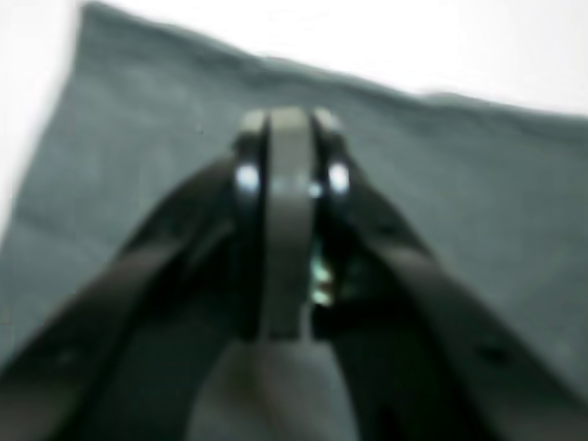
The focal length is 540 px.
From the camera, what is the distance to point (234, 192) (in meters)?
0.096

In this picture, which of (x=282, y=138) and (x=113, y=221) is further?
(x=113, y=221)

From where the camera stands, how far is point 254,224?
9.8 centimetres

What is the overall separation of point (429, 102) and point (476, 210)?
0.044 m

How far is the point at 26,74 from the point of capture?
192 mm

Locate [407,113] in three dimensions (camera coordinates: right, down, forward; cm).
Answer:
(4.2, -4.0, 19.9)

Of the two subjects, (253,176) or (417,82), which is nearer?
(253,176)

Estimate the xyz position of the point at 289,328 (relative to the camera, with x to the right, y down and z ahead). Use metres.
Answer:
(-0.001, 0.020, 0.105)

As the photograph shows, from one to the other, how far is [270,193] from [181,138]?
0.106 m

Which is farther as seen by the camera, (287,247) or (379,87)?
(379,87)

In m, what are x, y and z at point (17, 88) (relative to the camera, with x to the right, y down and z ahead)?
(-0.101, -0.048, 0.190)

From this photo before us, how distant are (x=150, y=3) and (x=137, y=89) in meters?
0.037

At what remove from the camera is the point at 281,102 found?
0.197 meters

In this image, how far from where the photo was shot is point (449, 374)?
64mm

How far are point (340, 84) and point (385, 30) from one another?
3.0 centimetres

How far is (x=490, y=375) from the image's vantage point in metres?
0.063

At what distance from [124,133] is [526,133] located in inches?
5.83

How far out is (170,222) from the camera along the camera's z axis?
0.088 metres

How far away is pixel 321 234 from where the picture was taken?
0.100 metres

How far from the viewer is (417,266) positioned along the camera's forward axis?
0.080 metres

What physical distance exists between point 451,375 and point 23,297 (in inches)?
5.98
